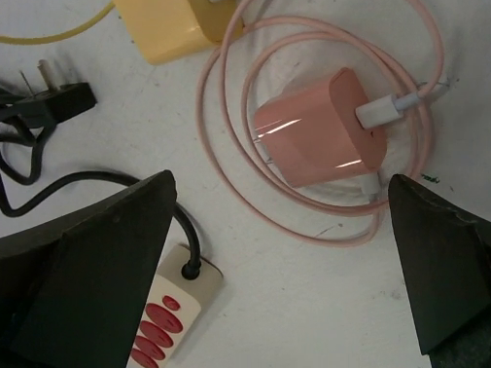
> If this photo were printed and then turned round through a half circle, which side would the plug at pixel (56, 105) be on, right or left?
Right
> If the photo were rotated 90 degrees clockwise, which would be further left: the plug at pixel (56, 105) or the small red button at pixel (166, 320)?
The small red button
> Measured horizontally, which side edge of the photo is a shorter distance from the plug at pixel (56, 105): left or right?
Left
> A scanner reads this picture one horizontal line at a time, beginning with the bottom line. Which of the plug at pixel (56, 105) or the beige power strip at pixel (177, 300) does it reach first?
The beige power strip
